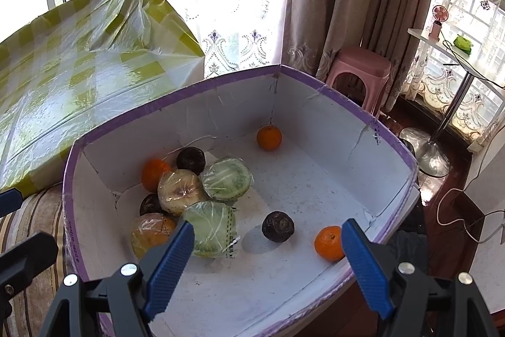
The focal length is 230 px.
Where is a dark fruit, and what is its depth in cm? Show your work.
Location: (277, 226)
Opposite edges: (266, 216), (288, 238)
Apparent size = √((288 - 266)² + (238 - 216)²) = 31 px
True size ≈ 3.6 cm
Distance from the camera = focal length × true size / apparent size = 230 × 3.6 / 31 = 26.7 cm
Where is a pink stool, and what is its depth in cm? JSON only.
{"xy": [358, 73], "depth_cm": 98.7}
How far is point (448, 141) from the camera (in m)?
1.30
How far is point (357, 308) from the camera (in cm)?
71.0
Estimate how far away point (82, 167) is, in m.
0.19
